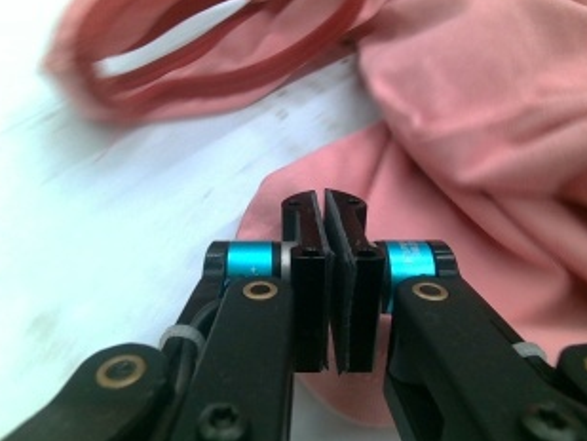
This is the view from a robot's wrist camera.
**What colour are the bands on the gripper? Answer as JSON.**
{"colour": "blue"}

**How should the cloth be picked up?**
Pinch a fold and lift gently.

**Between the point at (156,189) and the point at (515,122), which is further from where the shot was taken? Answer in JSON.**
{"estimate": "point at (156,189)"}

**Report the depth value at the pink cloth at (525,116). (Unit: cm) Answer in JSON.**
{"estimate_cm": 12.6}

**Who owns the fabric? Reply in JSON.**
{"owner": null, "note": "can't tell from the photo"}

